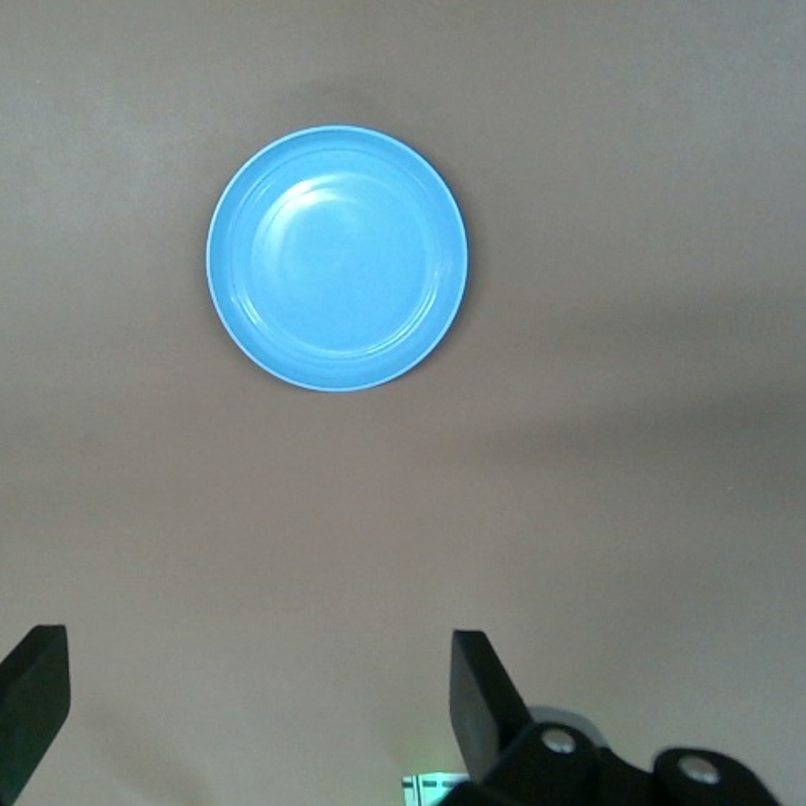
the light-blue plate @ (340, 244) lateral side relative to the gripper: Right.
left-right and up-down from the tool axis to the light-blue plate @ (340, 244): 39 mm right; 144 mm up.
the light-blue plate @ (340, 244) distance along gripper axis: 359 mm.
